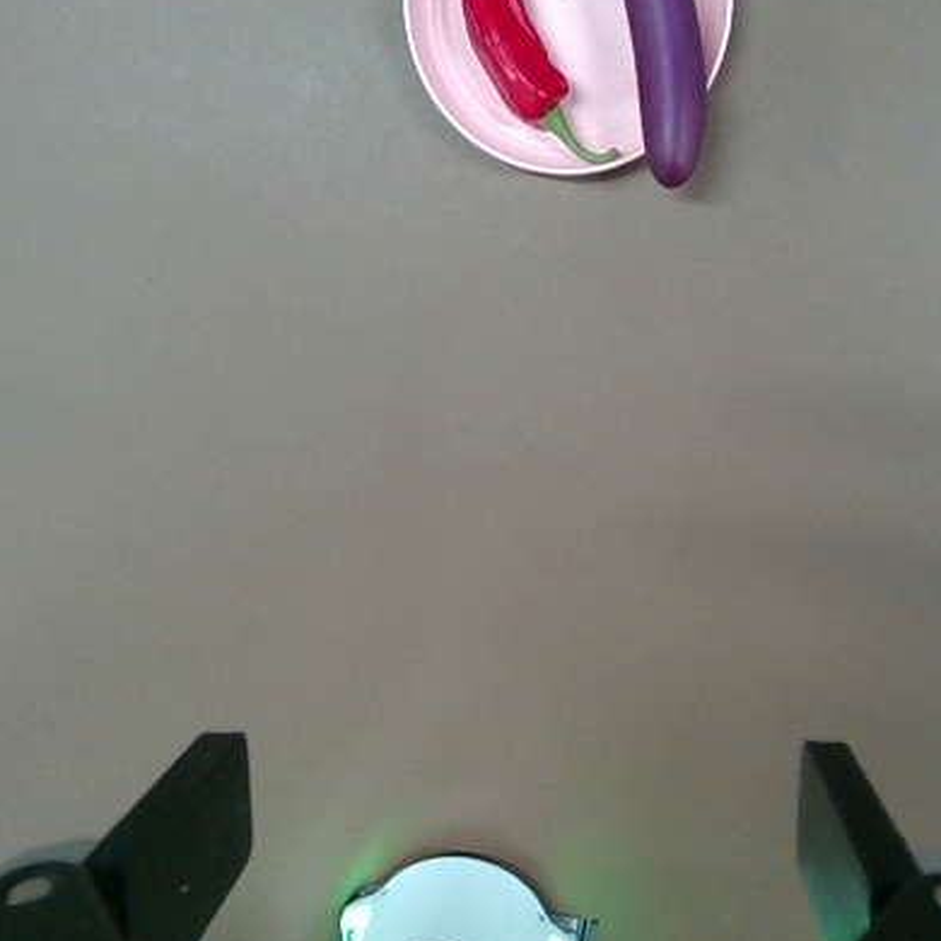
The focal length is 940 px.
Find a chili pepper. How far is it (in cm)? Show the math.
Position in the image: (505, 34)
Edges: (478, 55), (534, 27)
Apparent size = √((534 − 478)² + (55 − 27)²) = 63 px
True size ≈ 3.7 cm
Distance = focal length × true size / apparent size = 940 × 3.7 / 63 = 55.2 cm
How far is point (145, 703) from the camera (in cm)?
70.9
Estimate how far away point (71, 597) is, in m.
0.691
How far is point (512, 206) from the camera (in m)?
0.612
